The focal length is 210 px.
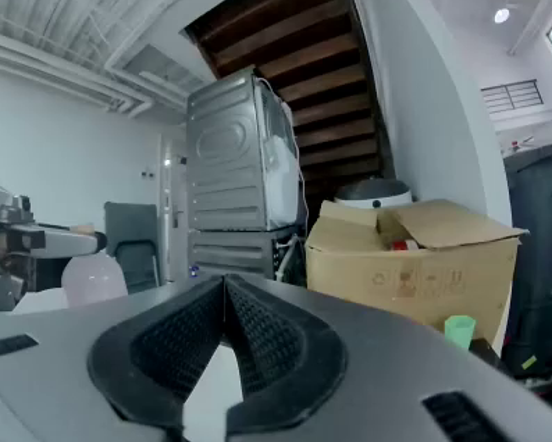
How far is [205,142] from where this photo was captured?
995 mm

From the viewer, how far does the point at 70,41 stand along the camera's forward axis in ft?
2.64

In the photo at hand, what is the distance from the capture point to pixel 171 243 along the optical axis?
7.723 ft

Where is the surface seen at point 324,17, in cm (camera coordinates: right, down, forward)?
(41.4, -135.3, 103.3)

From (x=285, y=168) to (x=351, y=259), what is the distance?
613 mm

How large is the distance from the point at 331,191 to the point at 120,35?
102.55 inches

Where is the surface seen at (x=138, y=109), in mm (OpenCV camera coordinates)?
(-1427, -1128, 1672)

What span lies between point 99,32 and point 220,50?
105.9 cm

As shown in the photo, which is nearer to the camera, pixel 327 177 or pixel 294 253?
pixel 294 253

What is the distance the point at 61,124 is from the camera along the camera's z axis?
3.771ft

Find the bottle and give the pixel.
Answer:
(95, 281)

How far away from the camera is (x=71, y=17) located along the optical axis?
61.6 centimetres

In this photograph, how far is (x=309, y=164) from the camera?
2342 mm

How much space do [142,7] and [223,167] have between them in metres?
1.44

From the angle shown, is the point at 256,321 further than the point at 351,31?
No

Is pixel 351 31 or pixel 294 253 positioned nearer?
pixel 294 253

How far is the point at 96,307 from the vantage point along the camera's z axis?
0.07m

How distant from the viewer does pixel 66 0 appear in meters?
0.47
